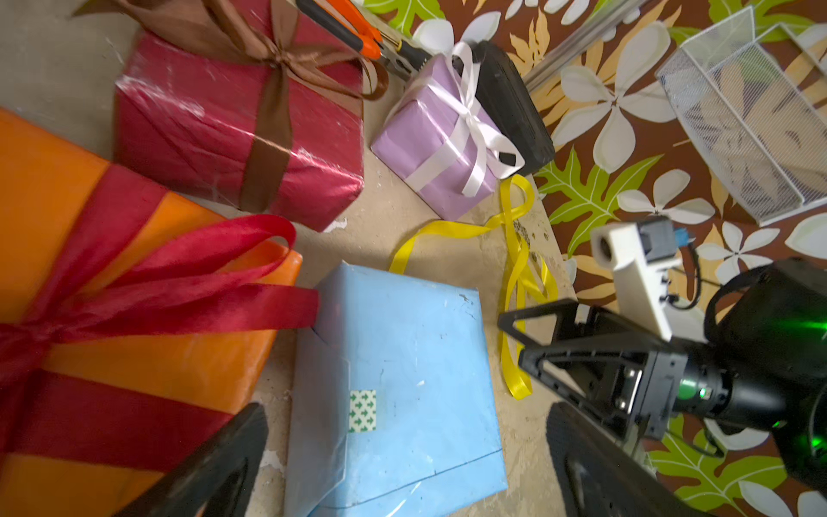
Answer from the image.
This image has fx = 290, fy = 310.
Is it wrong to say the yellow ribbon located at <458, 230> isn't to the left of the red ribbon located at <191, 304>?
No

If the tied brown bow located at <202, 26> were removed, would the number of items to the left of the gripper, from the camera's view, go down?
Yes

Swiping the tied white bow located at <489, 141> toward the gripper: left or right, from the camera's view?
Left

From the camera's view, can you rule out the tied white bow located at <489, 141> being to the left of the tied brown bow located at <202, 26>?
Yes

